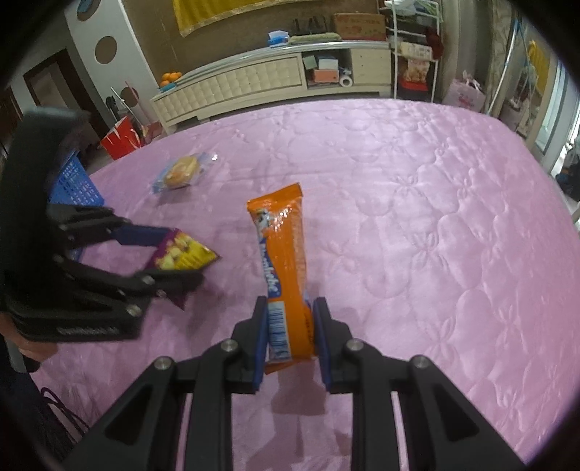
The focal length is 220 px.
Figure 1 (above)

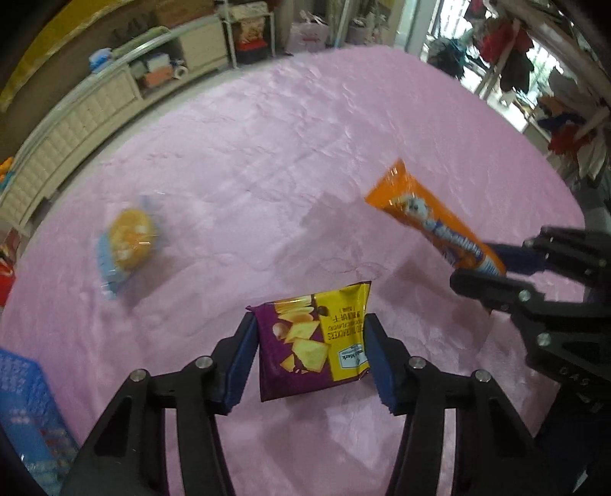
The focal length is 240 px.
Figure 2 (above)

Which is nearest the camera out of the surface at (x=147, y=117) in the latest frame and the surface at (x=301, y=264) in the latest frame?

surface at (x=301, y=264) in the latest frame

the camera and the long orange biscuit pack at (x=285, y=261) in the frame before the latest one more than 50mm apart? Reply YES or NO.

YES

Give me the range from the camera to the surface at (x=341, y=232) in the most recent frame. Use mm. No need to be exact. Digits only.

162

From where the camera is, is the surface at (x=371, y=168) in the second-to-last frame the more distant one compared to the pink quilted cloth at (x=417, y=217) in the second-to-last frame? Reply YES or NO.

YES

